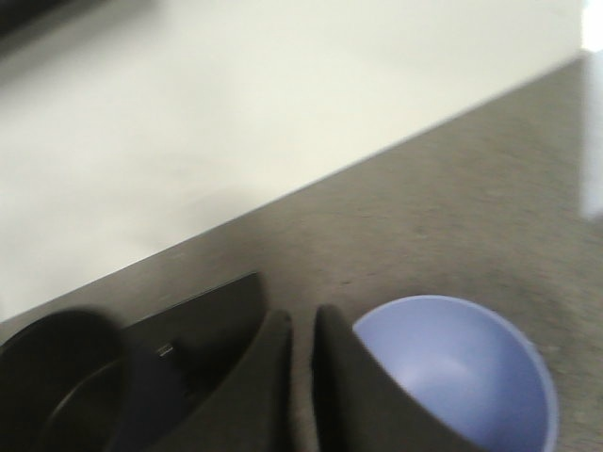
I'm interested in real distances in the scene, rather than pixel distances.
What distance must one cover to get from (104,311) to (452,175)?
1.467 ft

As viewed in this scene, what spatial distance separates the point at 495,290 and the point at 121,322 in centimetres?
41.7

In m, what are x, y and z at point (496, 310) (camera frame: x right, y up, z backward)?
(0.164, -0.081, -0.399)

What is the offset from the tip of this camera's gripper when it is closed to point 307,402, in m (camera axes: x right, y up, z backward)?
(0.001, -0.134, -0.294)

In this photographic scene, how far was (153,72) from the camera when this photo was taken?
0.460 metres

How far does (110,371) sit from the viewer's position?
438 mm

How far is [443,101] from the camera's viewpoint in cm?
59.3

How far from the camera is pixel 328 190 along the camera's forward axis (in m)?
0.566

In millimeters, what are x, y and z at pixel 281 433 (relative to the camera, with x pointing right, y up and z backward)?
(-4, -33, -71)

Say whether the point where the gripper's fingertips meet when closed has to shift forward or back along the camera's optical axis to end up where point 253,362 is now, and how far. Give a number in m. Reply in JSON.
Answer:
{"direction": "back", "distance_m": 0.031}

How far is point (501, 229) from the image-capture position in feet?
1.469

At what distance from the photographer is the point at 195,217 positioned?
0.589 meters

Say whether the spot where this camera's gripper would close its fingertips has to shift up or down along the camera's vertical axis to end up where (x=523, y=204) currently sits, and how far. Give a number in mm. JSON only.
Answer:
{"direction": "up", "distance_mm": 43}

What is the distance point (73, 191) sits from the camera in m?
0.515

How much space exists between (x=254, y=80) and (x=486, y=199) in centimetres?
27.4

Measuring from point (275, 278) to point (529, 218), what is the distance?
0.871ft

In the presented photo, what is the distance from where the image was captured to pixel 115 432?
11.67 inches

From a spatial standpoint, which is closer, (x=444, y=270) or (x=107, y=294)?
(x=444, y=270)

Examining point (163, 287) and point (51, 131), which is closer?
point (51, 131)

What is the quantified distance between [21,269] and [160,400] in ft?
1.062

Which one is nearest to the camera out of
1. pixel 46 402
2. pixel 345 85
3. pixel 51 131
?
pixel 46 402

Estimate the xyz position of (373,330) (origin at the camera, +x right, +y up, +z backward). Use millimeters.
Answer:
(54, -91, -364)

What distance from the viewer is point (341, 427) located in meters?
0.067

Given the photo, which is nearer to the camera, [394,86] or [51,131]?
[51,131]

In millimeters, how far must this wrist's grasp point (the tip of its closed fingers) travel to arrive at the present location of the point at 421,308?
258

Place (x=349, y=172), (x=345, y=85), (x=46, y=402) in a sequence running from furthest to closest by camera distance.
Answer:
1. (x=349, y=172)
2. (x=345, y=85)
3. (x=46, y=402)

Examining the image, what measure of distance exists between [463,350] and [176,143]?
36.0 cm
